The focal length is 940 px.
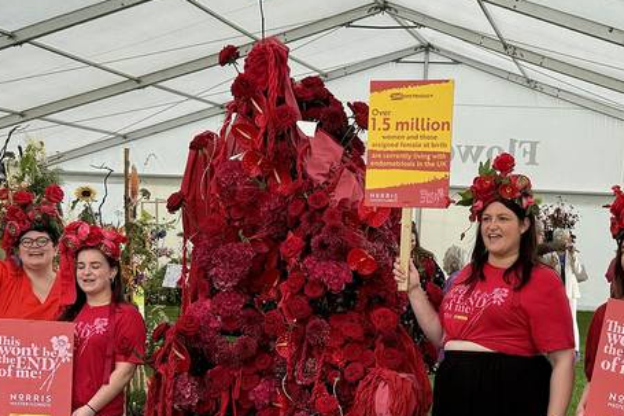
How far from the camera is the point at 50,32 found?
1257 cm

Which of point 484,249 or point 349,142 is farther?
point 349,142

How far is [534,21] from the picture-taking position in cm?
1168

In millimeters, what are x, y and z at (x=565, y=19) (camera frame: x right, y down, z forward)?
(2780, -2045, 10404)

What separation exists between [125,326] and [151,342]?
121mm

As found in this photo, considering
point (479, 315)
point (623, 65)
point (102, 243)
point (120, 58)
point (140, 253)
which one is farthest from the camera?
point (120, 58)

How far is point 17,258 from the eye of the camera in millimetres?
4134

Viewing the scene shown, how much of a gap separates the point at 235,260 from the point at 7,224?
43.8 inches

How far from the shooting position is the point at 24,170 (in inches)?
235

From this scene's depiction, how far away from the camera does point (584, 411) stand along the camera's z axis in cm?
279

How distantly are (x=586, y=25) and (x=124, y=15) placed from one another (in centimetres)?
604

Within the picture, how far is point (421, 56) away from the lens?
60.6ft

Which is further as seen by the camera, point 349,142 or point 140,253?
point 140,253

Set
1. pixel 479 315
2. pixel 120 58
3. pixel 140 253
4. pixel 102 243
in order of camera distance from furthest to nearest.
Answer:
pixel 120 58, pixel 140 253, pixel 102 243, pixel 479 315

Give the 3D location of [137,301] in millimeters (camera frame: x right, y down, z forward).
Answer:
(-1332, 719, 7240)

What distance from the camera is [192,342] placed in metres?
3.55

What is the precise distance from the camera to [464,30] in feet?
48.6

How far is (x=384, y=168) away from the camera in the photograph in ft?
10.2

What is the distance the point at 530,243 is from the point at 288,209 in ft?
2.87

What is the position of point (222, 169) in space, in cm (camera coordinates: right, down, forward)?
(-32, -14, 347)

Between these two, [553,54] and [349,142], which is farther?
[553,54]

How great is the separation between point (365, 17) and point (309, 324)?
12752 millimetres

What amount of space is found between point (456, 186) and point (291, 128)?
52.9ft
